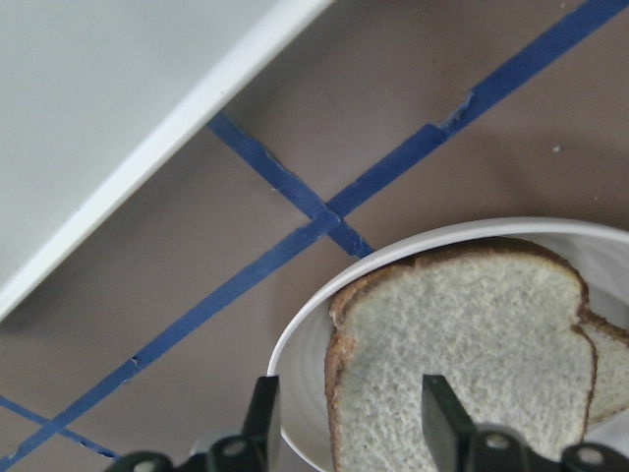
<question>Estimate how far from the lens point [307, 293] is.</question>
<answer>It's about 208 mm away.</answer>
<question>Camera-to-point [187, 294] range?</question>
<answer>Depth: 214 mm.</answer>
<question>From this vantage point, how far off is point [145, 335]?</question>
<answer>Roughly 233 mm.</answer>
<question>For this image, determine the depth of point [318, 122].</question>
<answer>160 mm.</answer>
<question>What is the depth value of point [200, 354]?</question>
<answer>Roughly 239 mm.</answer>
